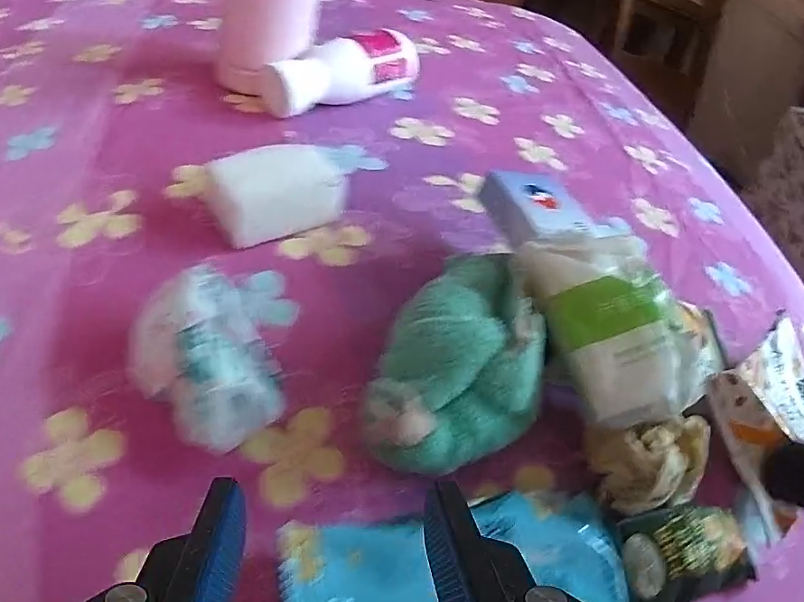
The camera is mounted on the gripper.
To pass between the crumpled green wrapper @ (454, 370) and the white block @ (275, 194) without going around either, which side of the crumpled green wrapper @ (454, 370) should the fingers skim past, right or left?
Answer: Left
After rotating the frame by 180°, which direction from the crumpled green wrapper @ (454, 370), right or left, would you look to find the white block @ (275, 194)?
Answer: Right
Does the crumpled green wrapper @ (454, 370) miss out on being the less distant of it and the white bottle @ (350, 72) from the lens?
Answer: No
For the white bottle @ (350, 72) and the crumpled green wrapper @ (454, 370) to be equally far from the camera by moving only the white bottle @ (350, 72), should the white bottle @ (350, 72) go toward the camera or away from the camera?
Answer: Toward the camera
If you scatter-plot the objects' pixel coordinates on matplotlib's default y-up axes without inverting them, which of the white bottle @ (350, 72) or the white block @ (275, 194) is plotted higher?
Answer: The white block
